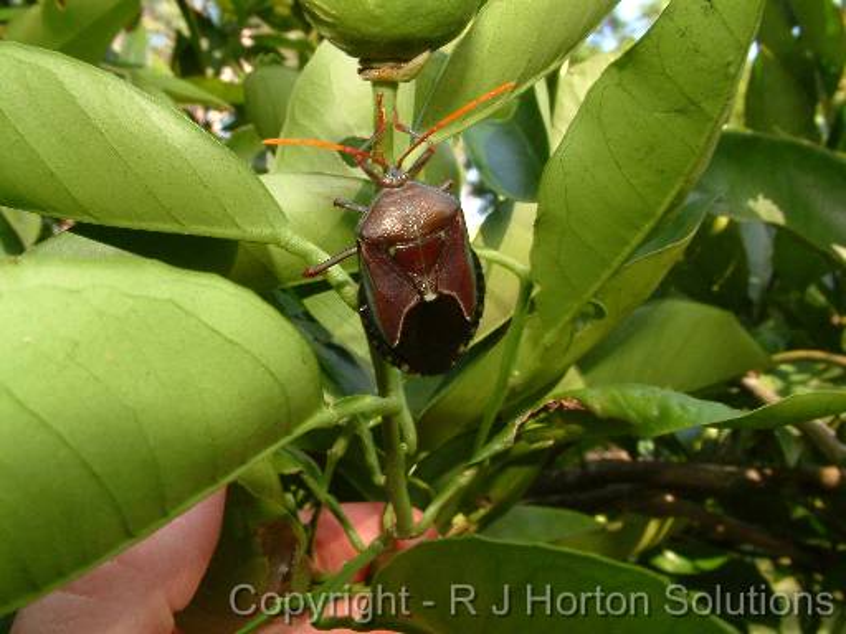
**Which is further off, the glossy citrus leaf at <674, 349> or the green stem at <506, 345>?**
glossy citrus leaf

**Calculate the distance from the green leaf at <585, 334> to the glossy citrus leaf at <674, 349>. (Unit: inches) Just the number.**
1.1

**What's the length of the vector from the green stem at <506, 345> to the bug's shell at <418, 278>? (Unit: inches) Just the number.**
0.5

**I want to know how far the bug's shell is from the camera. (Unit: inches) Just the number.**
8.1

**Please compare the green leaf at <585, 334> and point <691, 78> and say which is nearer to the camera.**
point <691, 78>

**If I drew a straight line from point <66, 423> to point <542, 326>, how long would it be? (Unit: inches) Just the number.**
2.9

